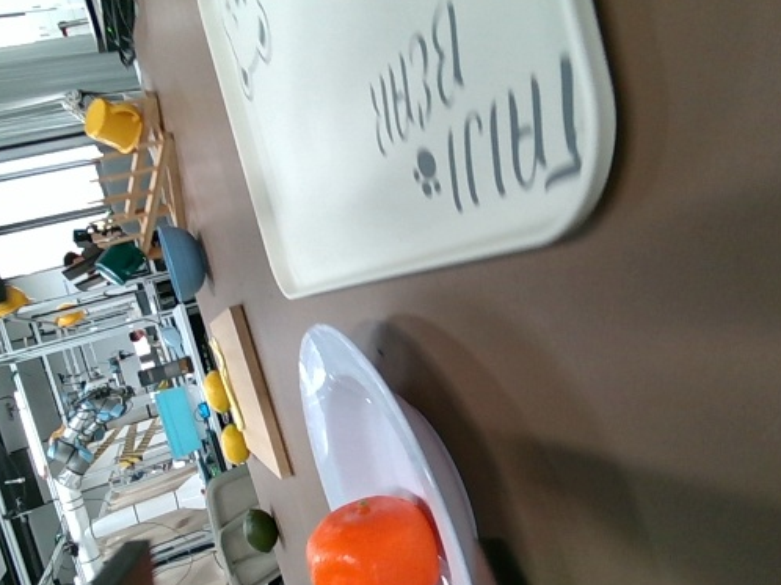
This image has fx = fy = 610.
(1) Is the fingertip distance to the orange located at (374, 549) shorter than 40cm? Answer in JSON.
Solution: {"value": true}
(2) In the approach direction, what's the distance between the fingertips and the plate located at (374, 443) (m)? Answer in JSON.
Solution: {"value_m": 0.216}
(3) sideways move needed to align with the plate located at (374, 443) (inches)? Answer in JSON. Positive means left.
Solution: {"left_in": -1.0}
